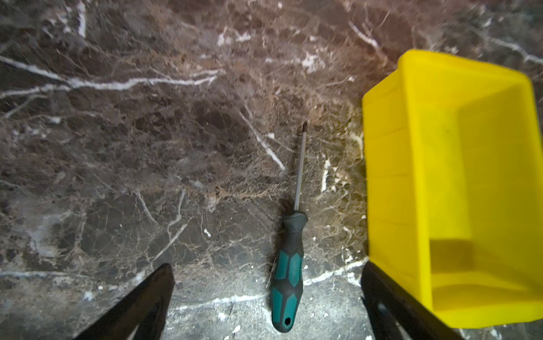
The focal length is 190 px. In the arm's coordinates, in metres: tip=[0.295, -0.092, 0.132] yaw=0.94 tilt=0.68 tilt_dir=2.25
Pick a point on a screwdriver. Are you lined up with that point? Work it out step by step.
Screwdriver: pixel (287, 282)
Spot straight below the gripper: (242, 236)
Gap right in the image ≈ 0.041 m
Gap up in the image ≈ -0.037 m
Image right, in the arm's axes = (cos(yaw), sin(yaw)) = (cos(0.94), sin(0.94)) = (0.590, 0.808)
Image up, in the arm's axes = (-sin(yaw), cos(yaw)) = (-0.808, 0.590)
Move = gap right × image right + gap up × image up = 0.041 × (0.590, 0.808) + (-0.037) × (-0.808, 0.590) = (0.054, 0.011) m
Target = tip + move = (0.295, -0.092) + (0.054, 0.011) = (0.349, -0.081) m
Distance to move = √(0.054² + 0.011²) = 0.055 m
Lined up (within 0.02 m)? 0.055 ≥ 0.02, so no
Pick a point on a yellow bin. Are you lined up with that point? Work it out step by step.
Yellow bin: pixel (455, 155)
Spot straight below the gripper: (242, 236)
Gap right in the image ≈ 0.314 m
Gap up in the image ≈ 0.098 m
Image right, in the arm's axes = (cos(yaw), sin(yaw)) = (cos(0.94), sin(0.94)) = (0.590, 0.808)
Image up, in the arm's axes = (-sin(yaw), cos(yaw)) = (-0.808, 0.590)
Move = gap right × image right + gap up × image up = 0.314 × (0.590, 0.808) + 0.098 × (-0.808, 0.590) = (0.106, 0.312) m
Target = tip + move = (0.295, -0.092) + (0.106, 0.312) = (0.401, 0.220) m
Distance to move = √(0.106² + 0.312²) = 0.330 m
Lined up (within 0.02 m)? 0.330 ≥ 0.02, so no
